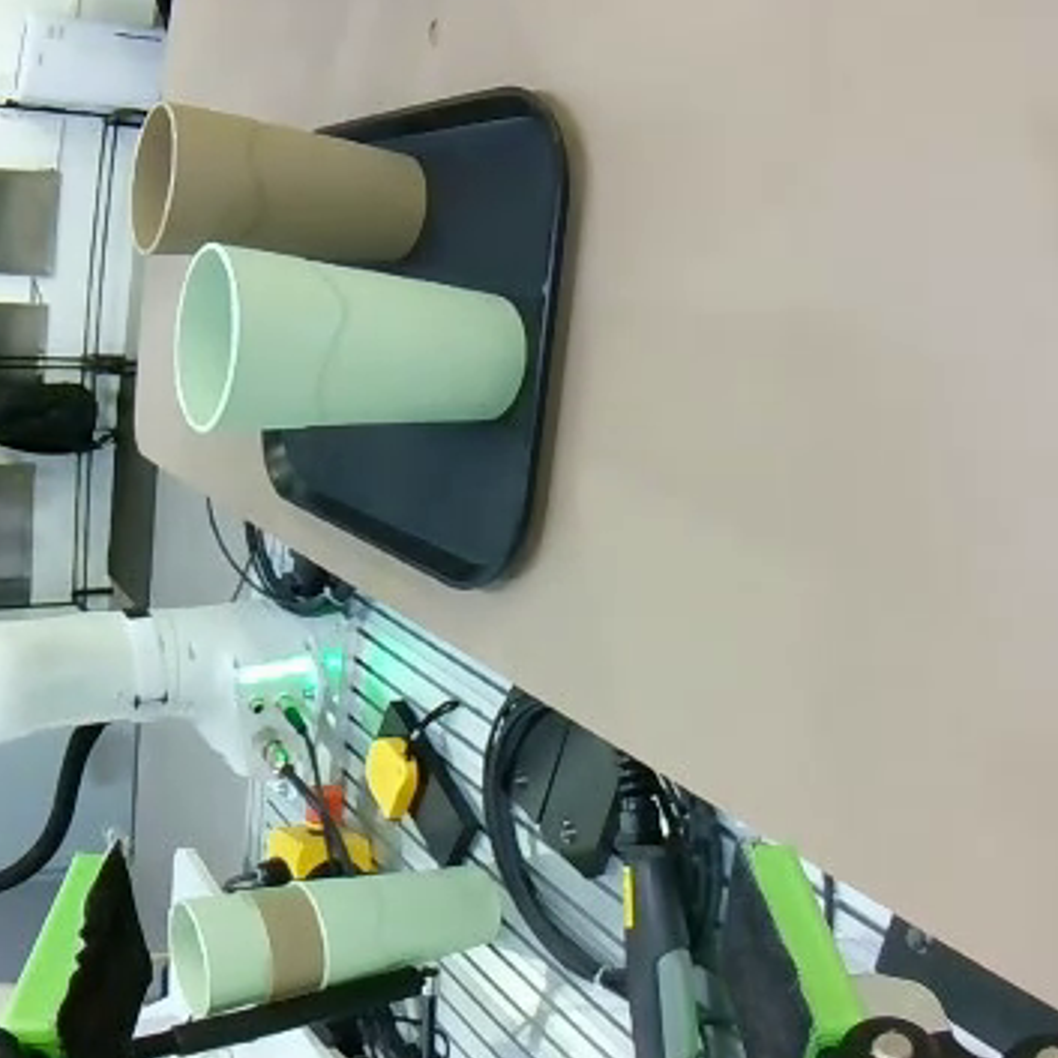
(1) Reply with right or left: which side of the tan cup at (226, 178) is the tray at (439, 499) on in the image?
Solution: Right.
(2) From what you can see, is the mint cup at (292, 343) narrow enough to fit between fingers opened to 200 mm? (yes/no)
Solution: Yes.
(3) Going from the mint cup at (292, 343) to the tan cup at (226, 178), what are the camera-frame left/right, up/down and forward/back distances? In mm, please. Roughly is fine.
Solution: 46 mm left; 110 mm up; 84 mm forward.
